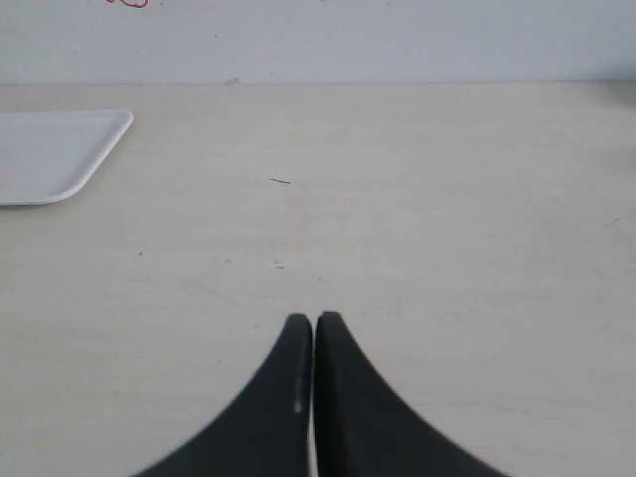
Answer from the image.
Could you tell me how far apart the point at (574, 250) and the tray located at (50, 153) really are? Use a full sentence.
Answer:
The direct distance between the point at (574, 250) and the tray located at (50, 153) works out to 52.2 centimeters.
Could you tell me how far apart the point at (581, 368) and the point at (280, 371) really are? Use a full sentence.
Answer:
The direct distance between the point at (581, 368) and the point at (280, 371) works out to 26.2 centimeters.
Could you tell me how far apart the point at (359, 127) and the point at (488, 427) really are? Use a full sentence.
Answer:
The direct distance between the point at (359, 127) and the point at (488, 427) works out to 36.2 centimeters.
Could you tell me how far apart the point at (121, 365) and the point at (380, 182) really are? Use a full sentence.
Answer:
The direct distance between the point at (121, 365) and the point at (380, 182) works out to 26.6 centimeters.
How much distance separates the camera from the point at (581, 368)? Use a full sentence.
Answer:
The distance between the camera and the point at (581, 368) comes out to 28.7 centimeters.
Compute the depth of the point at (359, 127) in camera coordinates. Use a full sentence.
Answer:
From the look of it, the point at (359, 127) is 55.1 centimeters from the camera.
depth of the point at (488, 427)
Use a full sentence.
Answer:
From the look of it, the point at (488, 427) is 26.2 centimeters from the camera.
